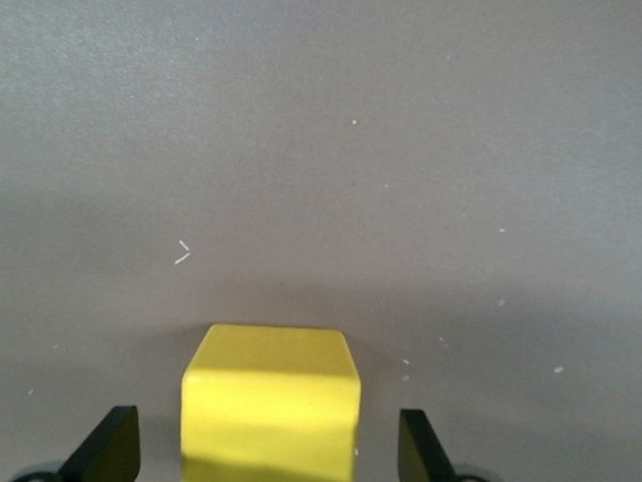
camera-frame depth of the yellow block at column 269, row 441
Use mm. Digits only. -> 137
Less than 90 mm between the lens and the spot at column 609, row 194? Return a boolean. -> false
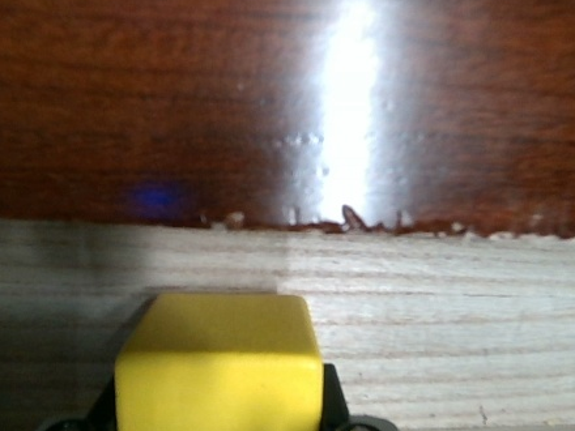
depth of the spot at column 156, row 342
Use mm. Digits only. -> 133
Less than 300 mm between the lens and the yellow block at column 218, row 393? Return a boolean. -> true
